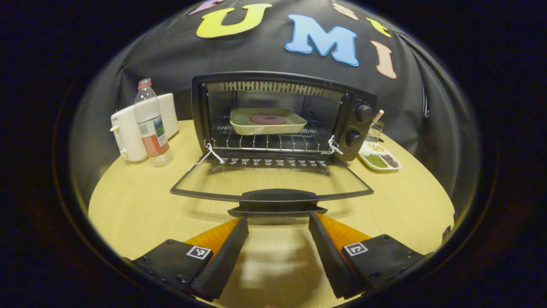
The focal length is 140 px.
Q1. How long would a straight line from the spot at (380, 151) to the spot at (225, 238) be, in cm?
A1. 49.7 centimeters

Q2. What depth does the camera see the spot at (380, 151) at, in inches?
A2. 14.3 inches

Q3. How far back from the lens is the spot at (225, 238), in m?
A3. 0.093 meters

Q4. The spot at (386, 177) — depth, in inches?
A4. 10.9 inches

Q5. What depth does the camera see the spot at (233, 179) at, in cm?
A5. 25.1 centimeters

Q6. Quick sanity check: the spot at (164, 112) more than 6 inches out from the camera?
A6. yes

